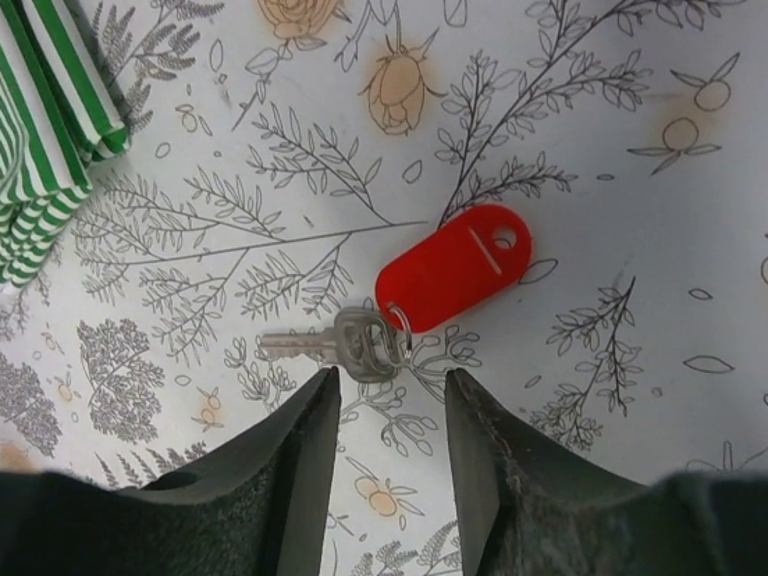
Q: For a two-finger grasp, how wide is the red tag, in m?
A: 0.022 m
Q: Can you see whether the green-and-white striped cloth or the red tag is farther from the camera?
A: The green-and-white striped cloth
